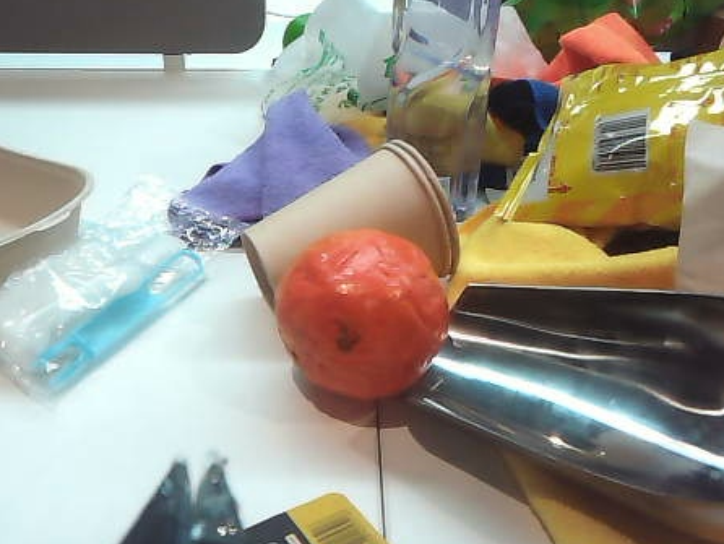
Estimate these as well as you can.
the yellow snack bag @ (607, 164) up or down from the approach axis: Down.
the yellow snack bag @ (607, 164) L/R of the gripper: Right.
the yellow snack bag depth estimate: 38.8 cm.
